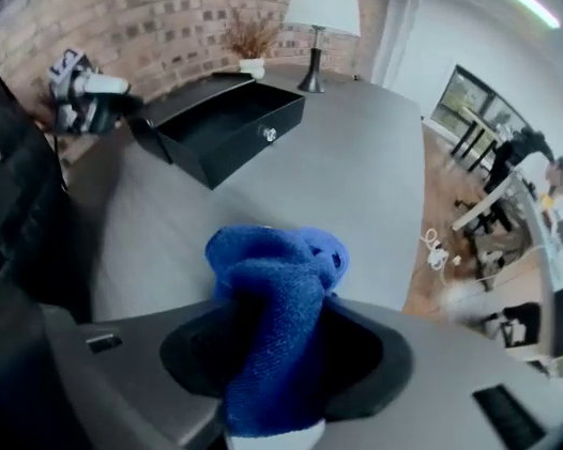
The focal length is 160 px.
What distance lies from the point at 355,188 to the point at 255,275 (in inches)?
7.69

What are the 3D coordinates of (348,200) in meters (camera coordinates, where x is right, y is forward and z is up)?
(0.089, 0.204, 0.033)

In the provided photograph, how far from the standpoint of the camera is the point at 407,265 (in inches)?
6.25

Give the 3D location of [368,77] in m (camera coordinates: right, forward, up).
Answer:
(1.602, 2.073, 2.707)

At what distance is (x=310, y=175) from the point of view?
0.225 meters

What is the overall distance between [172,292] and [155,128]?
0.233 meters

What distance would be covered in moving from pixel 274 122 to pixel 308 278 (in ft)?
0.811

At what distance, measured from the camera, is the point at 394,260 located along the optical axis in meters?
0.162

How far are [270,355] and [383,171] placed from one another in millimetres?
292

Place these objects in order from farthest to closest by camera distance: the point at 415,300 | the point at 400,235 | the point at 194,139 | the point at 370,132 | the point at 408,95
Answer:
the point at 408,95 → the point at 415,300 → the point at 370,132 → the point at 194,139 → the point at 400,235

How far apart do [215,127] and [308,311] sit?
0.329 meters

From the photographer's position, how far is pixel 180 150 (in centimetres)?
18.3

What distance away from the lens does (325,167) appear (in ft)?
0.772

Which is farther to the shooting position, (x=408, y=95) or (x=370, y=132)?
(x=408, y=95)

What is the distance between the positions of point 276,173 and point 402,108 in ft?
2.094

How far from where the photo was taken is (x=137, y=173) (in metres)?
0.223

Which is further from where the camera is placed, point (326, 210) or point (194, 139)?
point (194, 139)

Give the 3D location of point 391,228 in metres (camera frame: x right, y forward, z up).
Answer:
(0.141, 0.184, -0.005)

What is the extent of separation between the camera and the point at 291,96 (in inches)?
10.47

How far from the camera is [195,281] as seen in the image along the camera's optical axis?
14.7cm

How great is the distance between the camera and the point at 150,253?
0.514 feet

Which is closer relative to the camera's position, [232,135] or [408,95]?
[232,135]

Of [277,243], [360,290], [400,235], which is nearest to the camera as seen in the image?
[277,243]
